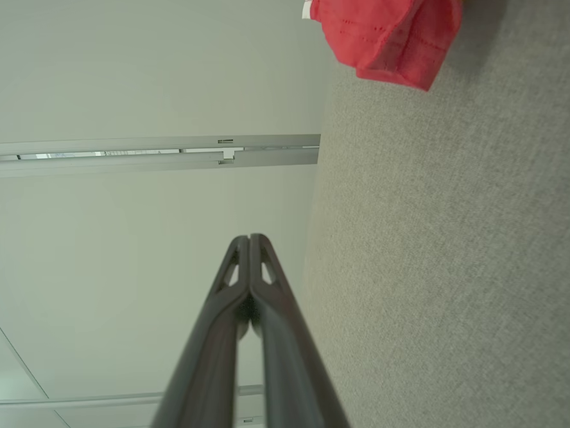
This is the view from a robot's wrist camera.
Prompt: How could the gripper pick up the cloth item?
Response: Open the fingers and pinch a raised fold.

Prompt: In this picture, how far from the camera is the garment @ 394,33?
Response: 142 millimetres

Prompt: I want to know how far pixel 74,373 is from the camera.
Response: 968 millimetres

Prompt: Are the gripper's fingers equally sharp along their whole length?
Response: No, they blur towards the photo's bottom edge.

Prompt: Report the point-to-point distance between pixel 154,24 and the garment @ 394,33.
Response: 578 millimetres

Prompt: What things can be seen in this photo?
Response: A gripper, a piece of red fabric, a grey textured surface, and pale panels with metallic strips are in view.

Prompt: Give me the depth of pixel 346,287.
Response: 326 millimetres

